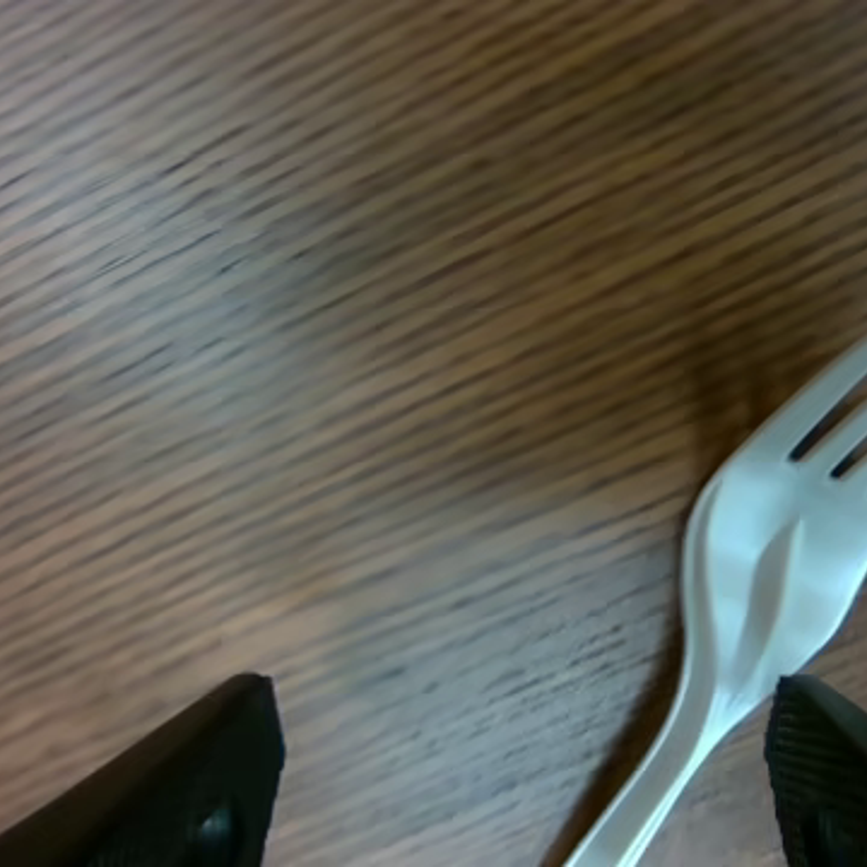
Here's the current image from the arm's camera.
What planar nudge makes the fingers point straight at the long fork at (788, 531)? Answer in a sentence. Answer: The offset is 3.6 centimetres right and 1.3 centimetres up.
How much further along its pointing direction must the tool tip go to reach the level of the long fork at (788, 531)? Tell me briefly. Answer: 1.9 centimetres or so.
